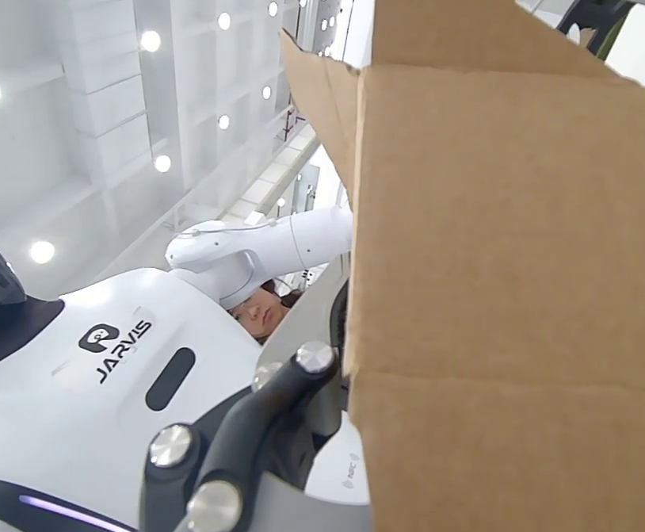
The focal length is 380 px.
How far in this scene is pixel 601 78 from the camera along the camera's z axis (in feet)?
0.275

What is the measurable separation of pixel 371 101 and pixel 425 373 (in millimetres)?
64

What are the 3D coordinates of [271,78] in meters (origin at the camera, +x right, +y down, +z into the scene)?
(-0.966, -3.437, 6.810)

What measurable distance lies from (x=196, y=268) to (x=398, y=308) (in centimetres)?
56.3

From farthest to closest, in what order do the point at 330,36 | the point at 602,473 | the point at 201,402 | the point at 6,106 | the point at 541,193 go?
the point at 330,36, the point at 6,106, the point at 201,402, the point at 541,193, the point at 602,473

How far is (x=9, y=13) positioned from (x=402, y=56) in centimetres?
512.4

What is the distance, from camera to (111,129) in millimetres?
4697

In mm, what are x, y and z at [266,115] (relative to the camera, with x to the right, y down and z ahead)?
(-1084, -2857, 7120)

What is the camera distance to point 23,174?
13.678 ft

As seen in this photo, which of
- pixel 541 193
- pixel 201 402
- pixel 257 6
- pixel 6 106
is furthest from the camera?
pixel 257 6

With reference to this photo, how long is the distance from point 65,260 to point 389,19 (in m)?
5.528

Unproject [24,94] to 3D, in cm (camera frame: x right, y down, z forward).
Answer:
(-301.7, -173.1, 392.5)

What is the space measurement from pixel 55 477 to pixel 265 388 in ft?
1.215

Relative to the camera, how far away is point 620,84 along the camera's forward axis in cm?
8.2

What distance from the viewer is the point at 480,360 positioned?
0.202ft

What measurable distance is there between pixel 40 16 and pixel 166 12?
1350mm

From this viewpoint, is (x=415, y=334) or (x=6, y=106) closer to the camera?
(x=415, y=334)

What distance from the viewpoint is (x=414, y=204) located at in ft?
0.249

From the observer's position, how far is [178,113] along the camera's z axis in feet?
17.699

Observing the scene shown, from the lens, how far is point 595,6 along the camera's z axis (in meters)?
0.199

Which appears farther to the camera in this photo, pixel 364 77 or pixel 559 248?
pixel 364 77

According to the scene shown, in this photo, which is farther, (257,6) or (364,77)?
(257,6)

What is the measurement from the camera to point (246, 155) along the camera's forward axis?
22.392 feet
